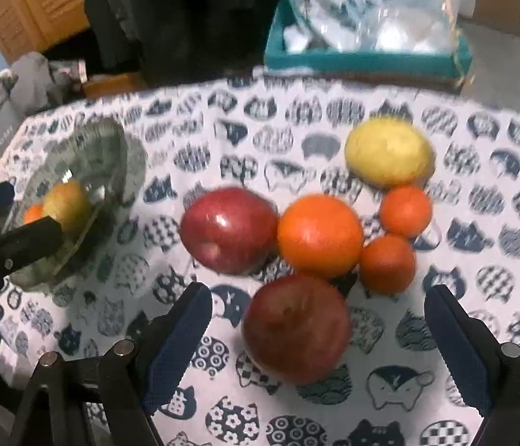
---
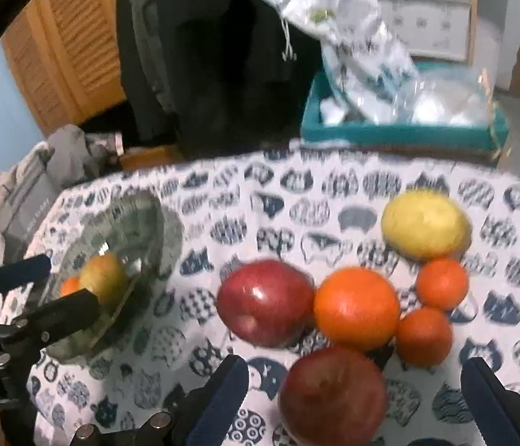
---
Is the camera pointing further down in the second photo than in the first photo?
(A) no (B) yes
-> A
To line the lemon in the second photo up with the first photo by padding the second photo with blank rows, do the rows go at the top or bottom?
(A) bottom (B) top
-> A
